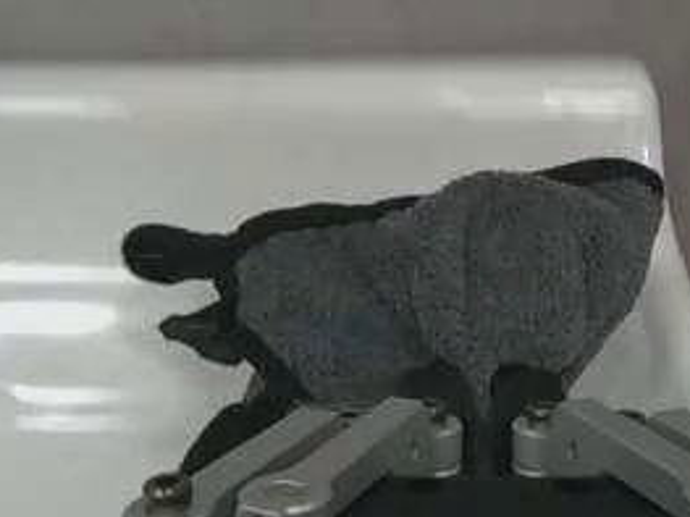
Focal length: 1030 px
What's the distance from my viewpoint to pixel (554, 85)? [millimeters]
Depth: 304 mm.

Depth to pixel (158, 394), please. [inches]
Pixel (158, 394) sits about 11.9 in away.

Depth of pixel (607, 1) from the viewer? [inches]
Pixel (607, 1) sits about 12.3 in away.

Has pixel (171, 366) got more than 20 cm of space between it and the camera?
Yep.

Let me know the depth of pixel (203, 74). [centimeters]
The depth is 31.1 cm.

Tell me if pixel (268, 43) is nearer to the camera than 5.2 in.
Nope.

